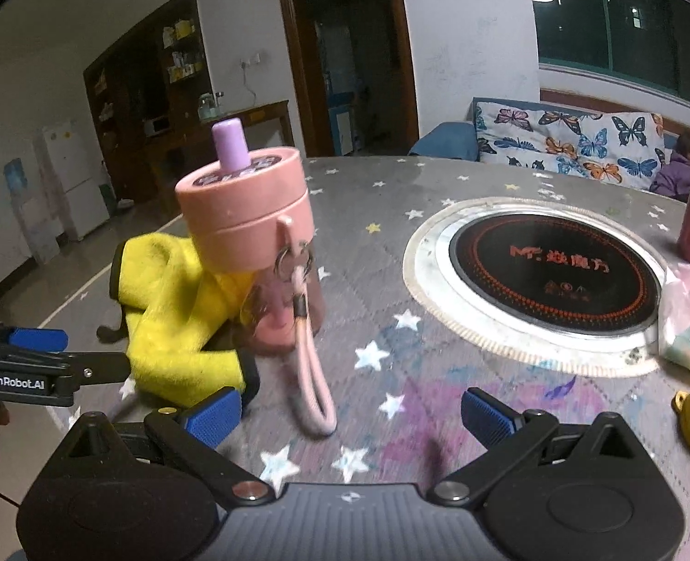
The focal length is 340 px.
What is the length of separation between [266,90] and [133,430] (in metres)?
2.69

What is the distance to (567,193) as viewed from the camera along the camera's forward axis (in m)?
0.43

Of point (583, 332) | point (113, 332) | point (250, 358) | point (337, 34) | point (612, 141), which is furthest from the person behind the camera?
point (337, 34)

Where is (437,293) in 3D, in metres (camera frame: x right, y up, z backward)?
(0.075, -0.010, -0.273)

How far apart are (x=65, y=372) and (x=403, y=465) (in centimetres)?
18.0

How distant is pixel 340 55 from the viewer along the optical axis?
11.381 ft

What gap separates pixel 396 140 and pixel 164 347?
4.16m

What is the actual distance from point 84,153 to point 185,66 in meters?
1.63

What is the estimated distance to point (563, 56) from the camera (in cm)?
175.2

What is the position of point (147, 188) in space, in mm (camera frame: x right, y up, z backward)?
(-2361, 1142, -3517)

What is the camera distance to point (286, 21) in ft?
6.17

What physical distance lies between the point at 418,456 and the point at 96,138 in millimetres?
4956

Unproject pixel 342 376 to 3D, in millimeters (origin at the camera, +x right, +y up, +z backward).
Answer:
(-2, -60, -211)

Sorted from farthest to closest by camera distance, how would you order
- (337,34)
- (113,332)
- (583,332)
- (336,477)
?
(337,34), (113,332), (583,332), (336,477)

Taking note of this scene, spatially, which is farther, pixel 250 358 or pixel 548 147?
pixel 548 147

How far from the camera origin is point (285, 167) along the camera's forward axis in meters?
0.18

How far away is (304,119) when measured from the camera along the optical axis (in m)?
2.29

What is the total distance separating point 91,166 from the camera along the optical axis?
3066 mm

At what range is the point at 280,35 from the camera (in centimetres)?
196.0

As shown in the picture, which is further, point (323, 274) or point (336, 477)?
point (323, 274)

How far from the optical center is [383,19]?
331.6 centimetres

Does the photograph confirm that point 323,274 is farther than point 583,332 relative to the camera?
Yes

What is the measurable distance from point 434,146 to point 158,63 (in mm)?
3632
